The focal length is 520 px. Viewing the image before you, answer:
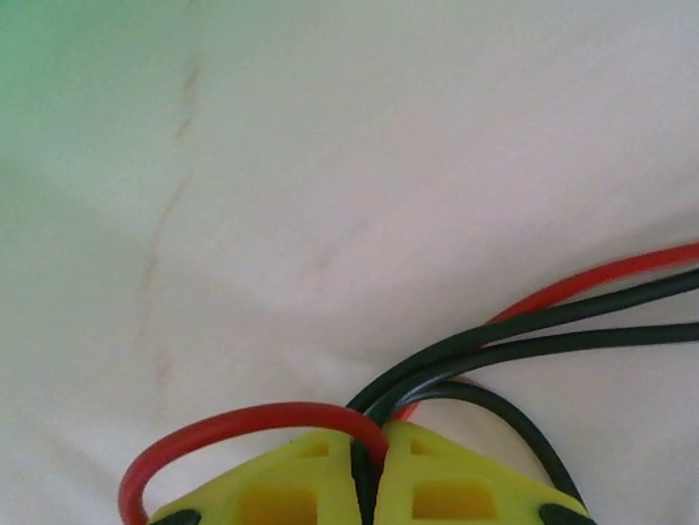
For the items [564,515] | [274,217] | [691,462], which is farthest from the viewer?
[274,217]

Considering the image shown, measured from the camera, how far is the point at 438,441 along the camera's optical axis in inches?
3.23

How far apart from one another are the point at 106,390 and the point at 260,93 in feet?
0.237

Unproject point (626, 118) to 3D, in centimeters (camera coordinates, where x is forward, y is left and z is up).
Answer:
(8.8, -4.8, 2.5)

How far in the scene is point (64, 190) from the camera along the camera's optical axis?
0.391 feet

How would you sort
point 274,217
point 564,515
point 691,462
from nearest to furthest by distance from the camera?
point 564,515
point 691,462
point 274,217

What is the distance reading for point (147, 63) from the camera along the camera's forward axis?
0.115 meters

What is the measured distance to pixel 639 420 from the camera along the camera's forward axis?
0.086 meters

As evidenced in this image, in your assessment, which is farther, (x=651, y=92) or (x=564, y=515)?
(x=651, y=92)

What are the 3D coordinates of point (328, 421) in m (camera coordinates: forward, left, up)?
(0.079, 0.003, -0.024)

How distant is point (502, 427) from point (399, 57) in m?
0.072

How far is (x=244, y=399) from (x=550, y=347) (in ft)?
0.196

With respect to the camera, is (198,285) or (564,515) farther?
(198,285)

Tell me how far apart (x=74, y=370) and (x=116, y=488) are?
0.090 feet

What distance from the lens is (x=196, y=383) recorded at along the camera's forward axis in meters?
0.108

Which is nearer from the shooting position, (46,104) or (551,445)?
(551,445)

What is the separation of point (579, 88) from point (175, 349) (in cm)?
9.4

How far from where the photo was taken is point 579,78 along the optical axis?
0.091 metres

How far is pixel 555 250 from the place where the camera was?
9.0 cm

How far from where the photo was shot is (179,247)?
110 millimetres

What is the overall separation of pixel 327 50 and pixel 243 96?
0.79 inches

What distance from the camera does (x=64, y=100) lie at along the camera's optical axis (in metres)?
0.120

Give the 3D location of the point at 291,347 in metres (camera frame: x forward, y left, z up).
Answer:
(0.103, 0.011, -0.017)
